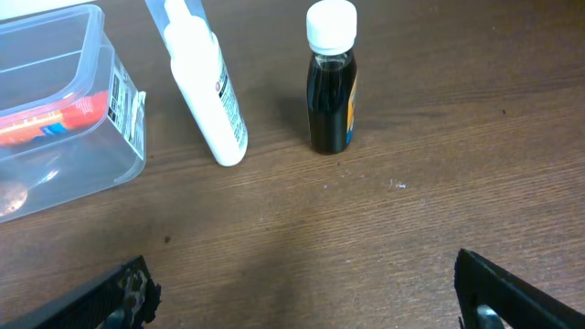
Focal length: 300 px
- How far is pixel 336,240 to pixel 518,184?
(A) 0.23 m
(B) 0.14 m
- B
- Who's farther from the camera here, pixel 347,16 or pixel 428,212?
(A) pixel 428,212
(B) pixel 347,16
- A
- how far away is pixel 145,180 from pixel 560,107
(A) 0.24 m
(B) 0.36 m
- B
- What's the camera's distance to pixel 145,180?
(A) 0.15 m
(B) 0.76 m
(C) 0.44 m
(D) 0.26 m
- D
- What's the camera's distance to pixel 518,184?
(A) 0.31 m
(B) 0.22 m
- B
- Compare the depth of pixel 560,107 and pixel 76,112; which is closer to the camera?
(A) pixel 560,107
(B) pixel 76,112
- B
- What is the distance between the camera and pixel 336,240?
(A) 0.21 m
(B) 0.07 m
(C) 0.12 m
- A
